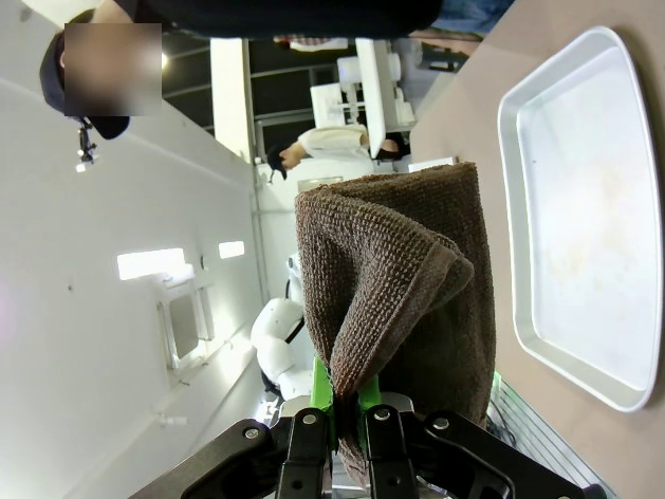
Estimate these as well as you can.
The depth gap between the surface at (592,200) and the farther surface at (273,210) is 5.7 m.
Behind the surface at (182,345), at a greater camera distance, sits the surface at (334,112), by 2.4 m.
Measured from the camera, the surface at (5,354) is 1.2 m away.
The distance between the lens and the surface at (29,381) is 1.4 m.
